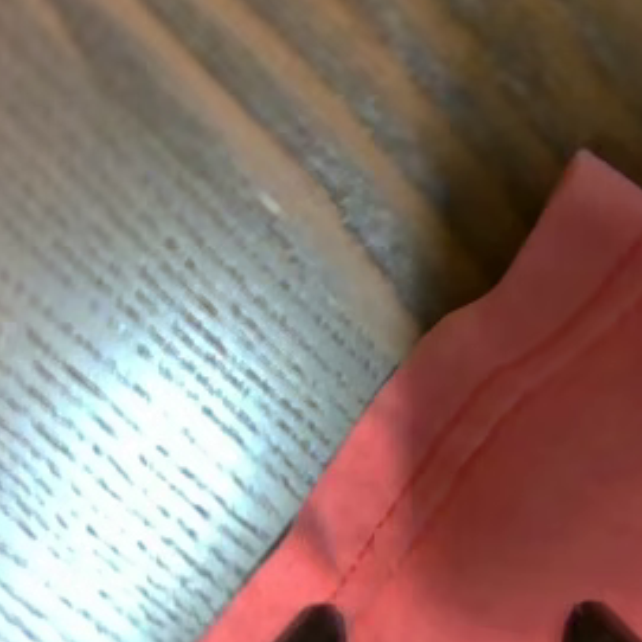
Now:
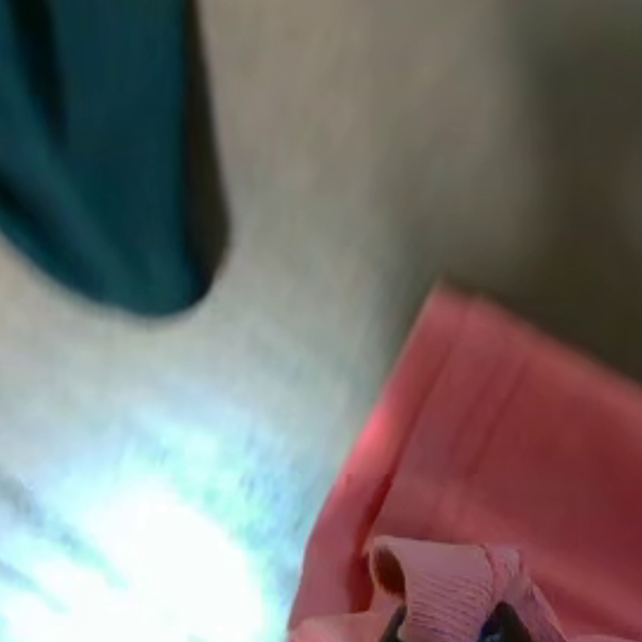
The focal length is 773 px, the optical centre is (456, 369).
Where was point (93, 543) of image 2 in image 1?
out of view
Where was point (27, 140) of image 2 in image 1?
out of view
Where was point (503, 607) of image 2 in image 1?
on the gripper
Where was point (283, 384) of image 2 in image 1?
out of view
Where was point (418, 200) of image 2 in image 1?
out of view
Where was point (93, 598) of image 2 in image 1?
out of view
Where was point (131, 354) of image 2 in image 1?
out of view
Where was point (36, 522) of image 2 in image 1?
out of view
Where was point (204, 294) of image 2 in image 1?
out of view
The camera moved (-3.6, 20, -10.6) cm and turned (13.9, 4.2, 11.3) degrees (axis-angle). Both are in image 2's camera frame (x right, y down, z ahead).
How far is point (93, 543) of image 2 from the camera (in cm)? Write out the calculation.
Same point in image 1: out of view, so can't triangulate
Depth by eye ≈ 21.1 cm
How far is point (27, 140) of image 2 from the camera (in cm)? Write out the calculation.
Same point in image 1: out of view, so can't triangulate
Depth by eye ≈ 17.8 cm
